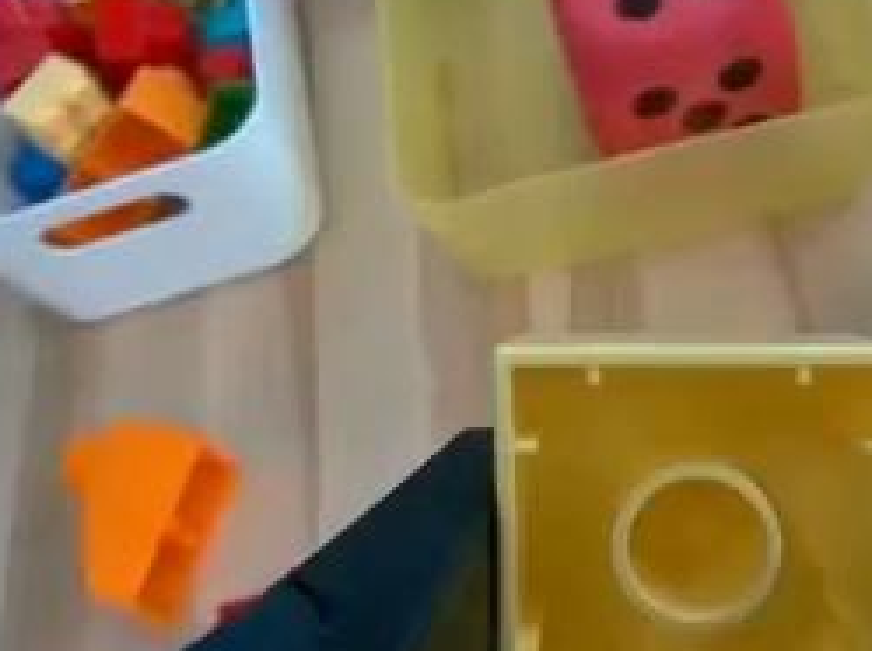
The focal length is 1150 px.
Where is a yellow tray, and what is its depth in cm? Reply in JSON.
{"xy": [534, 208], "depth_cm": 40.5}
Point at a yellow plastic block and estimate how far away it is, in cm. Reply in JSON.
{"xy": [695, 456], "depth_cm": 8.7}
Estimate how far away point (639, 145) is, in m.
0.422
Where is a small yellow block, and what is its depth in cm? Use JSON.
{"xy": [57, 106], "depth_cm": 46.0}
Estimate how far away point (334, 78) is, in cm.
53.0
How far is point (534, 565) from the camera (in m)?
0.087
